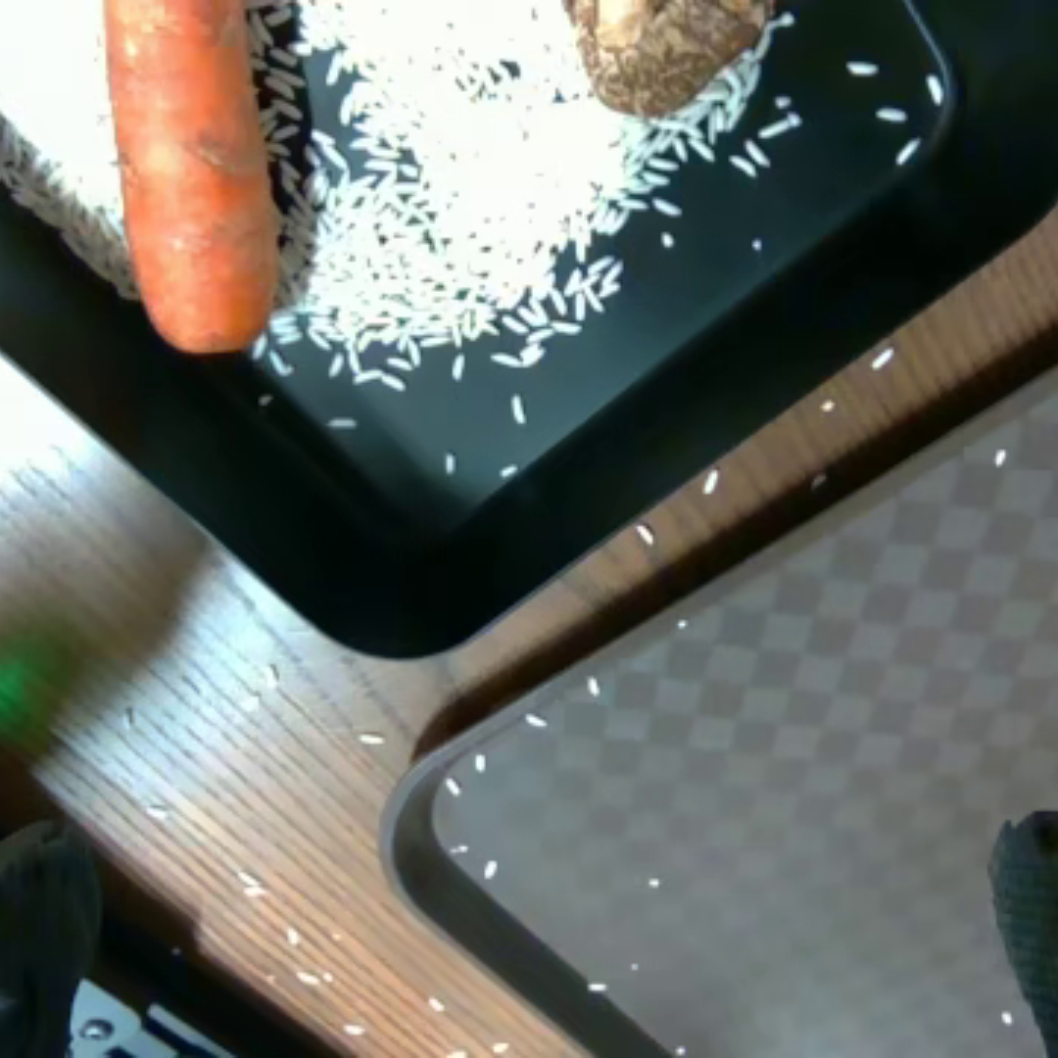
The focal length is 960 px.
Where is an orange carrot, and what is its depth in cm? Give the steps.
Location: (192, 145)
Edge pixels: (124, 181), (267, 163)
Apparent size = √((267 − 124)² + (181 − 163)²) = 144 px
Physical size ≈ 2.7 cm
Distance from the camera = focal length × physical size / apparent size = 960 × 2.7 / 144 = 18.0 cm
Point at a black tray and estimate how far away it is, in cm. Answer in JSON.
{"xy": [401, 548], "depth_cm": 24.2}
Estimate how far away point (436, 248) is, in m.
0.210
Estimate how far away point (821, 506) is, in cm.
24.5
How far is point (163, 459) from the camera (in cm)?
19.8
